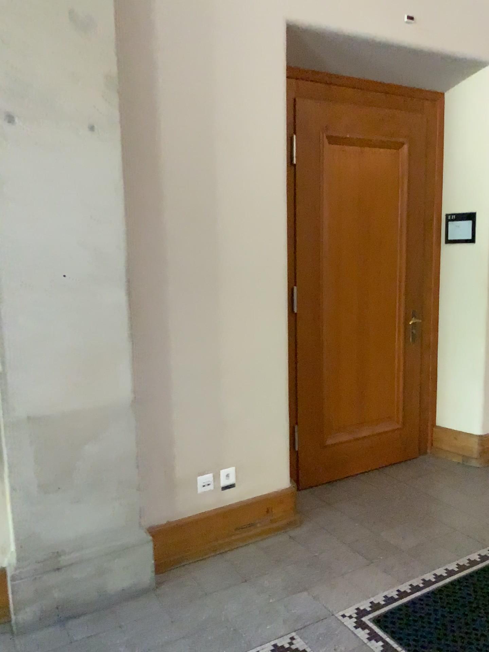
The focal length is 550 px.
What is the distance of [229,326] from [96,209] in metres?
0.88

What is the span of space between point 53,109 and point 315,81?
5.61 ft

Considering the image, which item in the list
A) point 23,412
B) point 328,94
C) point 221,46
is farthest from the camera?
point 328,94

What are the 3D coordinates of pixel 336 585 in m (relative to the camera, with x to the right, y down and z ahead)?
(0.42, 1.22, 2.50)

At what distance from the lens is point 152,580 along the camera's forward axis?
2547 millimetres

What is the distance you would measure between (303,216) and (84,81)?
5.00 ft

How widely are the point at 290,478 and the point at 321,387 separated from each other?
0.66m

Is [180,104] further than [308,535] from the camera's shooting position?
No

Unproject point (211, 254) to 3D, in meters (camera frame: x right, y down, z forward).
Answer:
(-0.16, -0.31, 2.67)

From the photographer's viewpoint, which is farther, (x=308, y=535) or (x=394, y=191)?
(x=394, y=191)

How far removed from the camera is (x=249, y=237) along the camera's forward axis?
275 cm

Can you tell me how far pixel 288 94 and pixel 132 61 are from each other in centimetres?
105

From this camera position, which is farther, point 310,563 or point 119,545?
point 310,563

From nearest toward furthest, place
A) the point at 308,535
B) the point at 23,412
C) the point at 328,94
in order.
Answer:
1. the point at 23,412
2. the point at 308,535
3. the point at 328,94

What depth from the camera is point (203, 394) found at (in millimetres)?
2729

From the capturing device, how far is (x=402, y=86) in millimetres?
3527

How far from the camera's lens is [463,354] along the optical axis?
3.83m

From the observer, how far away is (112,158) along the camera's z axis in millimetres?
2301

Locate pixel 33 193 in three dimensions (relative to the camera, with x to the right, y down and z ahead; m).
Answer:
(-0.81, -0.48, 2.12)

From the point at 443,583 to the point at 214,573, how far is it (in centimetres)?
106

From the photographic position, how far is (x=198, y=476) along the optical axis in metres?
2.76

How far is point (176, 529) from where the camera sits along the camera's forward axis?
106 inches

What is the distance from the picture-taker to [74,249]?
2219 millimetres
